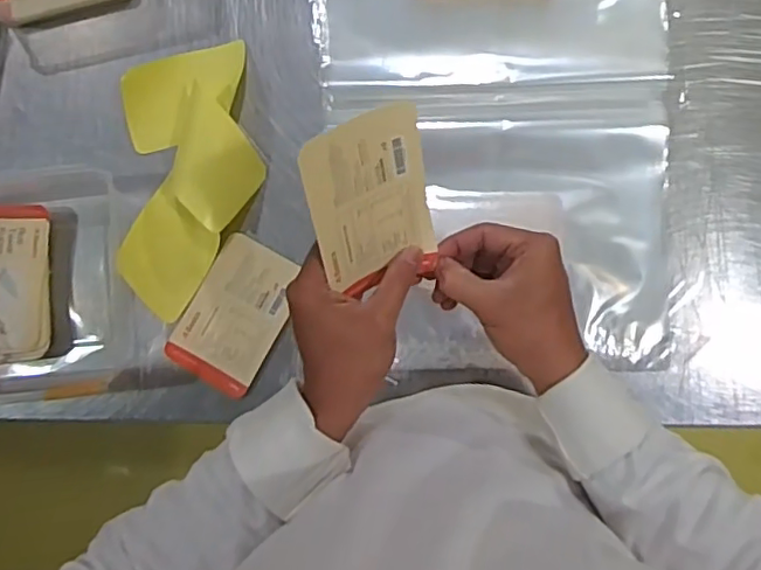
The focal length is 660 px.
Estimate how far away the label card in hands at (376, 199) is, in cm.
42.0
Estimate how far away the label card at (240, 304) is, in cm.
60.1
